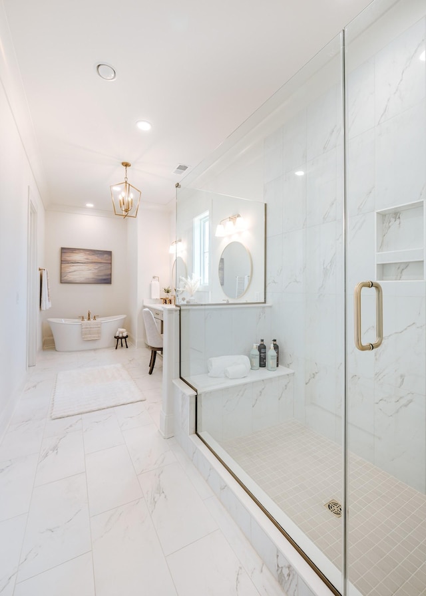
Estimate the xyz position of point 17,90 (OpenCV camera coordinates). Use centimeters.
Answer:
(-161, -171, 226)

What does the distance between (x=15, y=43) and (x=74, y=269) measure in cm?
439

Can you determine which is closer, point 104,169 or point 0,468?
point 0,468

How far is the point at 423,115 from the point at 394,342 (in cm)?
95

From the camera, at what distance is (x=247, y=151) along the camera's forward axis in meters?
2.07

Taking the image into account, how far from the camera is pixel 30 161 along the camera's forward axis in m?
3.29

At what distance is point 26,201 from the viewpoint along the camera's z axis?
3150 mm

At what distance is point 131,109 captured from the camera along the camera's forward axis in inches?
100

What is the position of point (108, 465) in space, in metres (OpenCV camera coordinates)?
(-0.70, 1.12, 1.83)

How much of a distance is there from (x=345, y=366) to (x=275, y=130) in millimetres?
1622

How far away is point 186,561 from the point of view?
1.18m

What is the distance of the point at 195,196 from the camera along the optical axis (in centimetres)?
230

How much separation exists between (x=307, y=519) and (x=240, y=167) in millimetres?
2221

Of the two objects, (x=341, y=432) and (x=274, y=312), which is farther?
(x=274, y=312)

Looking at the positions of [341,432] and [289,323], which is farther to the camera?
[289,323]

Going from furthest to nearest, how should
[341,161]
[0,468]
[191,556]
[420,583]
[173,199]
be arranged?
[173,199] → [0,468] → [341,161] → [191,556] → [420,583]

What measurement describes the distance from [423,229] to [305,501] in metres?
1.29

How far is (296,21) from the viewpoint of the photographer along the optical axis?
169 centimetres

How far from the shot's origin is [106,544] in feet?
4.14

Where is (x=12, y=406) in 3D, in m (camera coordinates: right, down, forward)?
(-1.84, 1.00, 2.51)

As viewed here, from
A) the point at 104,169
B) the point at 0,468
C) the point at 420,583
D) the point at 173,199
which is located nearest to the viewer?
the point at 420,583

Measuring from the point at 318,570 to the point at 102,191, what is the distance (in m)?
5.28

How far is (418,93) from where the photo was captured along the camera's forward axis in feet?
3.73
